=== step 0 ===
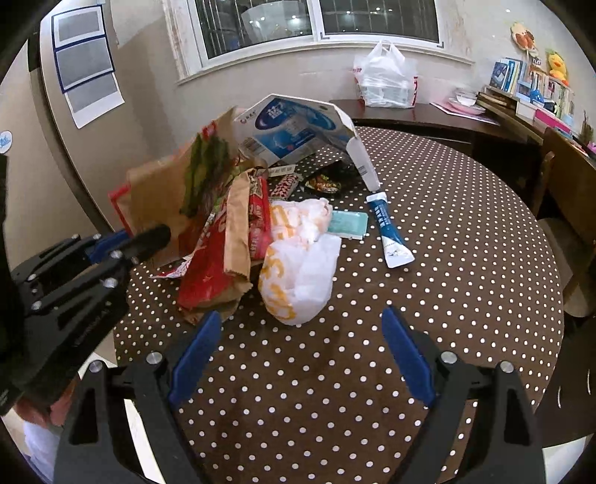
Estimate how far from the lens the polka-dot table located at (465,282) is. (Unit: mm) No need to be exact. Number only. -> 151
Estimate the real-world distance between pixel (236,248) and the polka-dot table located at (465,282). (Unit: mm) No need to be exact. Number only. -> 178
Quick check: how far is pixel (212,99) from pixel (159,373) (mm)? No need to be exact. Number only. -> 1361
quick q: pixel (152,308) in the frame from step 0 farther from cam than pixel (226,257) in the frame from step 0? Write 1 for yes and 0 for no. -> 1
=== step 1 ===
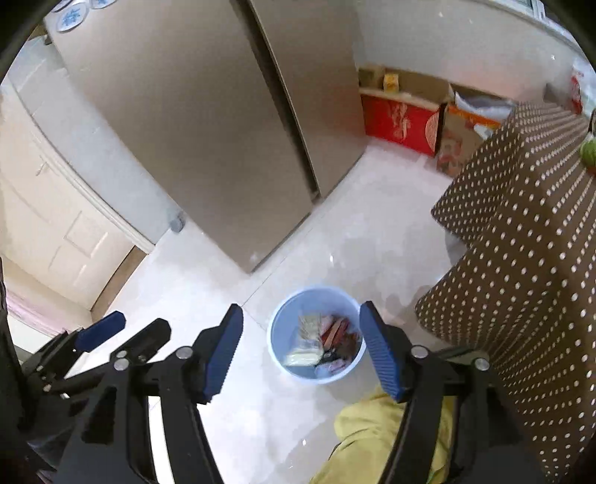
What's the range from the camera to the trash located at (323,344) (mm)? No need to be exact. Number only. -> 665
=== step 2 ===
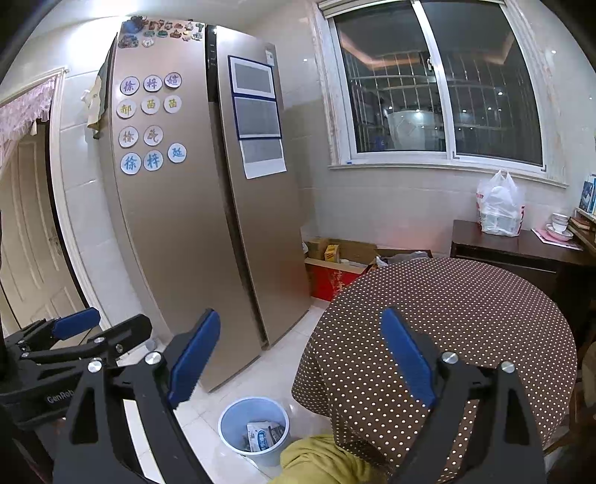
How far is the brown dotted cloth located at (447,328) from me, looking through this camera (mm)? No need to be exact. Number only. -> 323
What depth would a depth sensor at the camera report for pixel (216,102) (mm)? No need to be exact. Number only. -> 773
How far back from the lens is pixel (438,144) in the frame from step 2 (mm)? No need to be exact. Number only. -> 1110
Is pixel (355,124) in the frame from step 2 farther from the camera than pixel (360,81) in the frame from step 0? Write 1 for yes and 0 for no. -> 1
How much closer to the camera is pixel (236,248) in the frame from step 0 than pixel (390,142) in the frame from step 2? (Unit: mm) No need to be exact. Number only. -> 1173
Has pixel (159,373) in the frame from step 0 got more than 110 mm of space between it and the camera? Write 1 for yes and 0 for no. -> 0
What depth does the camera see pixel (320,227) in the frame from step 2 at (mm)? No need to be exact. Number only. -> 1695
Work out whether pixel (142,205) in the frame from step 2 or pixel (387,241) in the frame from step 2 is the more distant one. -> pixel (387,241) in the frame from step 2
